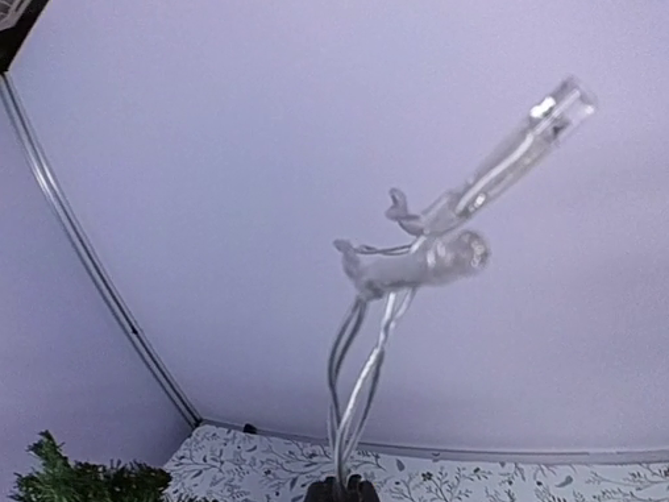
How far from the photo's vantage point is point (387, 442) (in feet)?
2.424

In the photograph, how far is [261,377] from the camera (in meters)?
0.816

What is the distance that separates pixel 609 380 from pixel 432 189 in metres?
0.333

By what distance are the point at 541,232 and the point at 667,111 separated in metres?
0.185

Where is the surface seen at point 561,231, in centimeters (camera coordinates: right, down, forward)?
(23.8, -2.2, 43.1)

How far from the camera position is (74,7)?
0.574m

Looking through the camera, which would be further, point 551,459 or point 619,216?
point 551,459

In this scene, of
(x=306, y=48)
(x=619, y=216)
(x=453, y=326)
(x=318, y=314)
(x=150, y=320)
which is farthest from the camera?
(x=150, y=320)

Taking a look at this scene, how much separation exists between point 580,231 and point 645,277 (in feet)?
0.309

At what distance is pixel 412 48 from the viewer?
412 millimetres

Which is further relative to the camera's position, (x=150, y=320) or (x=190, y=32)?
(x=150, y=320)

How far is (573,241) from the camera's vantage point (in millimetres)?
429

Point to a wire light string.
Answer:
[427,258]

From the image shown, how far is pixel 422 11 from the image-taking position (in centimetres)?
38.8

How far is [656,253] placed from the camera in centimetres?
38.7

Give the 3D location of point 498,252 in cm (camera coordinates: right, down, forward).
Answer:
(18.2, 0.1, 47.8)

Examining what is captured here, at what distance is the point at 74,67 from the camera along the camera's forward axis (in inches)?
25.31

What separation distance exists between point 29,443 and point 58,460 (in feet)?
1.725
